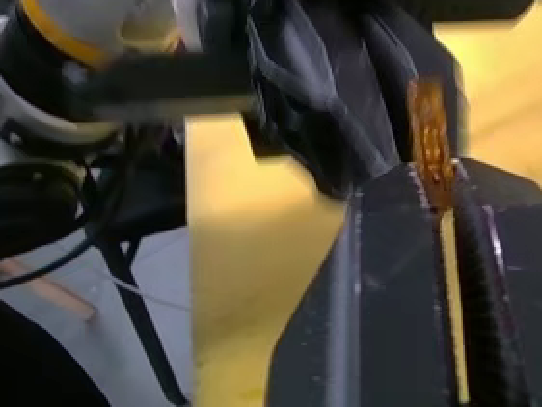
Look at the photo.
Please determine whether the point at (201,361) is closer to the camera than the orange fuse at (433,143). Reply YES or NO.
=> NO
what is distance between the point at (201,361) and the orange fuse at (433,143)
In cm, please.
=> approx 25.6cm
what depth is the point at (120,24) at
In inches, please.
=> Its depth is about 11.4in.
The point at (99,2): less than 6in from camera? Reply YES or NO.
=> NO
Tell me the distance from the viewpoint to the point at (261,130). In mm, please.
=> It's 181mm away.
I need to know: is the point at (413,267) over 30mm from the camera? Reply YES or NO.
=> YES
